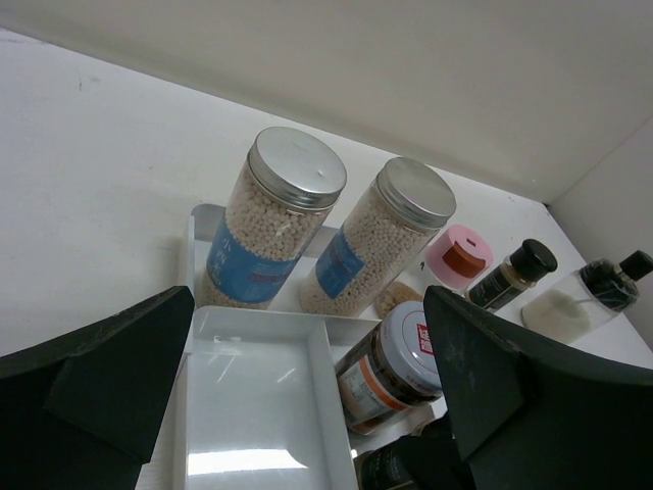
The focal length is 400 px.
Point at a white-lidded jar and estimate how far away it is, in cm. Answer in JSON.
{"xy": [291, 183], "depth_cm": 20.9}
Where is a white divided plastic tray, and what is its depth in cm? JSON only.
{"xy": [261, 421], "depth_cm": 27.2}
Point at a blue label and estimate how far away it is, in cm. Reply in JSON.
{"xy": [339, 264], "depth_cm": 30.3}
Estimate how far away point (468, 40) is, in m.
0.541
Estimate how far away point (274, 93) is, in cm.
56.7
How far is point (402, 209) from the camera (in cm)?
25.4
